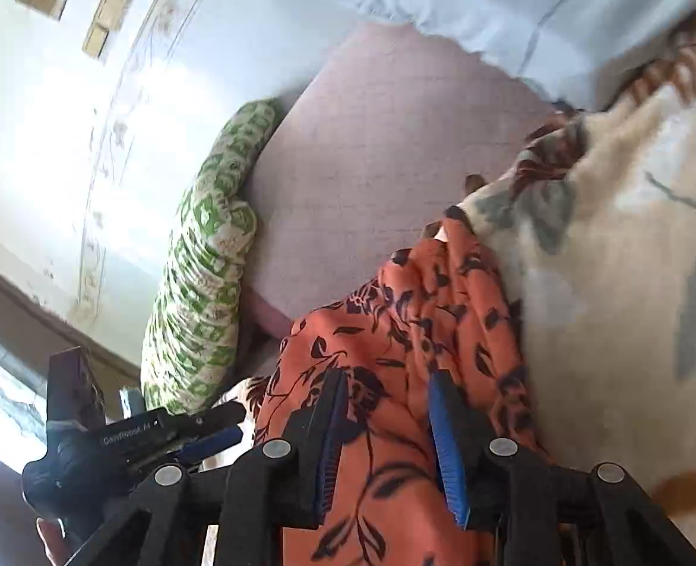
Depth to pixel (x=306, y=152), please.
405 millimetres.

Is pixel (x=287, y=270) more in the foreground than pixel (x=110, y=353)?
Yes.

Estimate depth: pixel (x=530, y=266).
193 millimetres.

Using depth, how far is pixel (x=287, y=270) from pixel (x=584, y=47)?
409 millimetres.

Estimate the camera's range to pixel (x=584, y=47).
138 millimetres.

